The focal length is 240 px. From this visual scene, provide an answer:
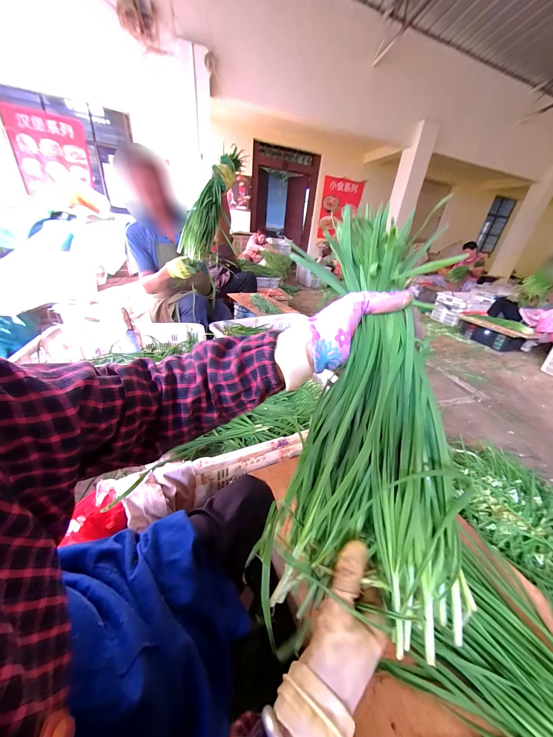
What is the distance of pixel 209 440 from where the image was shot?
0.661 meters

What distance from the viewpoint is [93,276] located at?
1.569m

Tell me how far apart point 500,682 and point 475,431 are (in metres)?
1.127

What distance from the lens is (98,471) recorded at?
0.289 m

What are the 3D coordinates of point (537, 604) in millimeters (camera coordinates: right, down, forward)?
(499, 450, 466)

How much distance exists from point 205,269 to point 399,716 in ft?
4.454

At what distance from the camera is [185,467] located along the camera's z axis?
1.753ft

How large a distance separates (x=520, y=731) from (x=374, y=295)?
611 mm

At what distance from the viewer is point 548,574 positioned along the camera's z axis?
560mm

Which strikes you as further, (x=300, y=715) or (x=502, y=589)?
(x=502, y=589)

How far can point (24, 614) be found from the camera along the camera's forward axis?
0.172 meters

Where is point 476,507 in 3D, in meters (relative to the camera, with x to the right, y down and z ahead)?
(0.548, 0.380, 0.669)

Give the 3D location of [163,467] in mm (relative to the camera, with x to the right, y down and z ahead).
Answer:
(-246, 216, 533)

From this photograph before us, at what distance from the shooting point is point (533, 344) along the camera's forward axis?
203.9 centimetres

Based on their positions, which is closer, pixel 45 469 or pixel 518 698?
pixel 45 469

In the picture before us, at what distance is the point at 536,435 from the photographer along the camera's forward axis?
1.235 metres

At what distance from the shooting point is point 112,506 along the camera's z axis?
0.462m

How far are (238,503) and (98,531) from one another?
0.866 feet

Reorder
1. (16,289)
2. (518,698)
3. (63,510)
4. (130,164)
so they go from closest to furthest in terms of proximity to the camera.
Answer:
(63,510) → (518,698) → (130,164) → (16,289)

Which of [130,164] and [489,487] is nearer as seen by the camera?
[489,487]

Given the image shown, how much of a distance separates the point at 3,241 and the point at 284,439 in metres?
2.011

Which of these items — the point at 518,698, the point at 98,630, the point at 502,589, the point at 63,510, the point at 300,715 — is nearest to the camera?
the point at 300,715

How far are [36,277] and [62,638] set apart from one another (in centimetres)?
197.9
